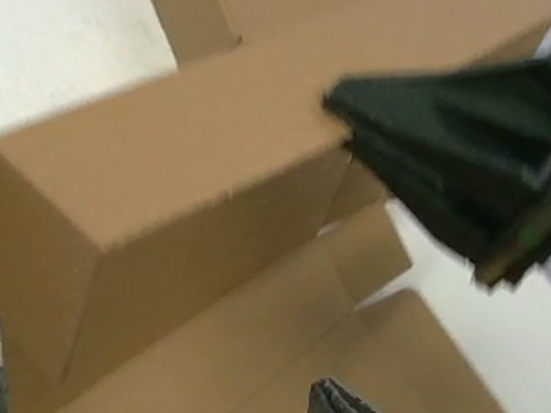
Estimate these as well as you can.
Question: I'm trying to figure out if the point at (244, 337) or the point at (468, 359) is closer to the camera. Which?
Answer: the point at (244, 337)

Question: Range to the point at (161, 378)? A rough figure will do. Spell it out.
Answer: sixteen inches

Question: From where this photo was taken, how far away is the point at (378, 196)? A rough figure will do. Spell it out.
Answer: twenty-two inches

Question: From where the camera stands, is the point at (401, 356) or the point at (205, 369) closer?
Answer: the point at (205, 369)

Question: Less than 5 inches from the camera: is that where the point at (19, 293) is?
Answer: no

